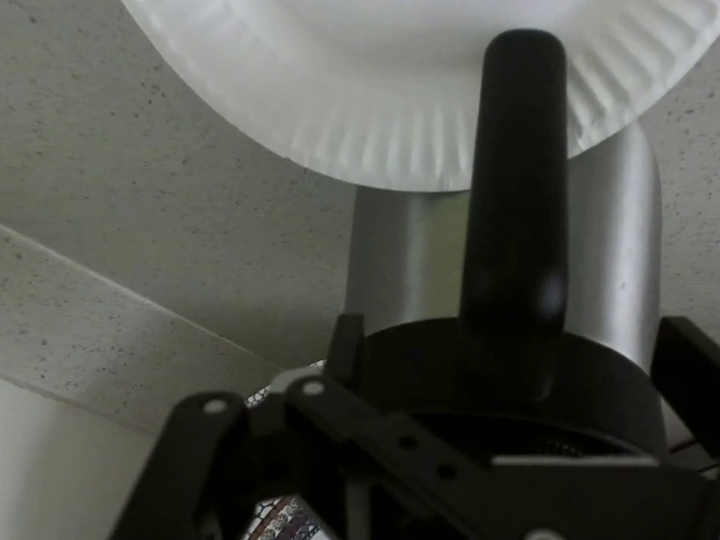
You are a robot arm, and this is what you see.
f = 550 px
<question>Guess how far pixel (106, 121) is from the lens. Round it. Spell it out.</question>
<answer>Thirty-five centimetres</answer>
<question>Say whether pixel (534, 124) is located less than 20 centimetres from the camera that shot this. Answer yes or no.</question>
<answer>Yes</answer>
<question>What is the depth value of pixel (396, 292)? Round it. Spell it out.</question>
<answer>Twenty centimetres</answer>
<question>How much is the distance from pixel (624, 499) to pixel (415, 74)? Round it. Spell it out.</question>
<answer>Seventeen centimetres</answer>
<question>closest to cam between pixel (359, 60) and pixel (624, 499)?</question>
<answer>Pixel (624, 499)</answer>
<question>Work out how far pixel (46, 43) is from the camera's viewpoint. Round it. Spell it out.</question>
<answer>Thirty-one centimetres</answer>
